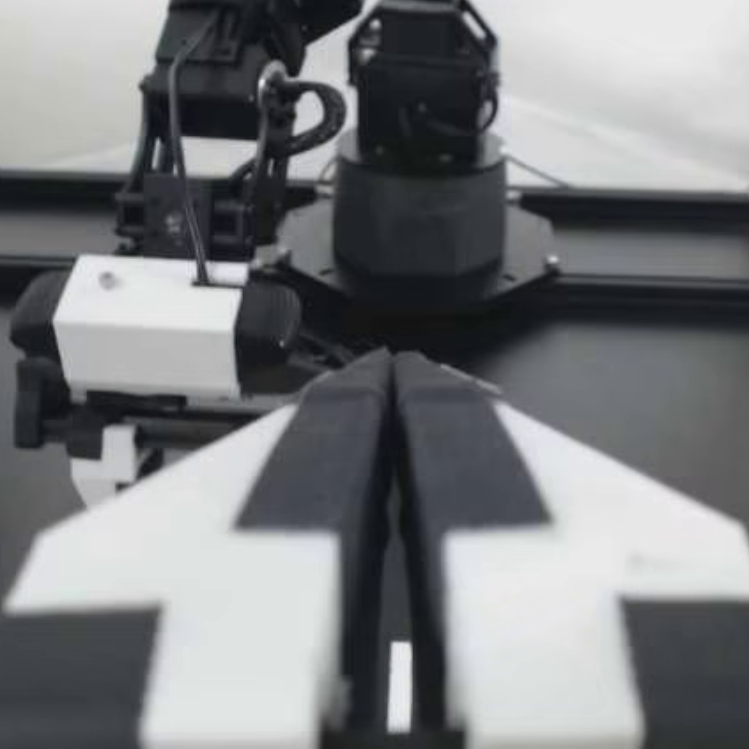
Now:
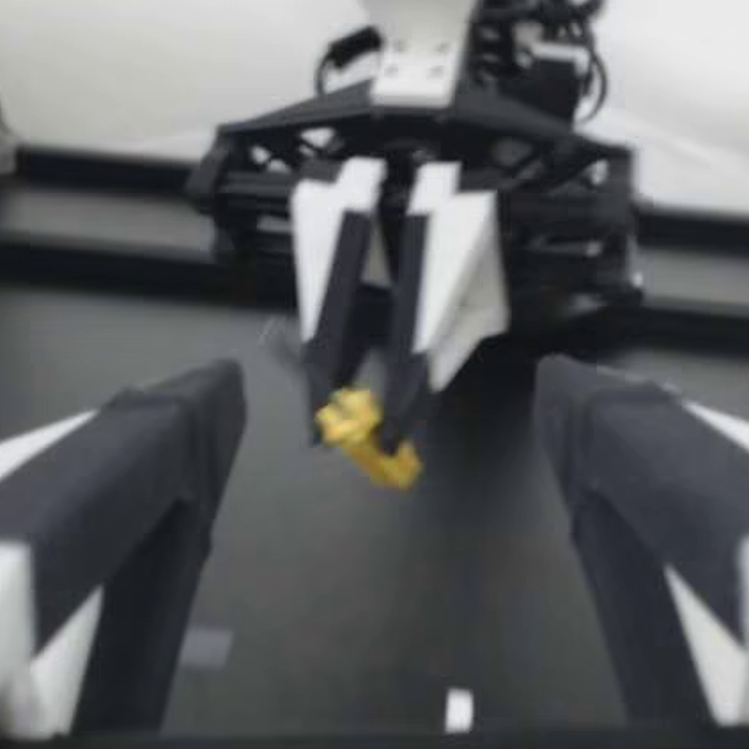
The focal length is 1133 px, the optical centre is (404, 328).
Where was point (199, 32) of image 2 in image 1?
[122, 50]
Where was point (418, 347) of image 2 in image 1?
moved
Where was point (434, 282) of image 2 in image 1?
moved
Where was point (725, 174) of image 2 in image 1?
[635, 154]
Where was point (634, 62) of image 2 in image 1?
[542, 53]
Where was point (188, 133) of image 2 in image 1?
[119, 148]
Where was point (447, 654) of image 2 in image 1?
[390, 614]
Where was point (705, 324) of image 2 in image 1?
[619, 297]
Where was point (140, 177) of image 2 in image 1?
[75, 194]
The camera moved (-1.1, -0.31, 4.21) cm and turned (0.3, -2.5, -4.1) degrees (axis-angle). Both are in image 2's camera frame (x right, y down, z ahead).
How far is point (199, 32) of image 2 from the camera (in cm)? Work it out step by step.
Match in image 1: (122, 50)
Lens distortion: small
Corrected for the turn = (122, 50) rotated by (-0.3, 2.5, 4.1) degrees = (194, 41)
Shift in y = 41 - 32 = 9 px, too small to triangulate
Depth by eye ~ 94.1 cm
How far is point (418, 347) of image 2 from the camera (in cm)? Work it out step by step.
Match in image 1: it moved, so can't triangulate
Depth by eye ~ 30.3 cm
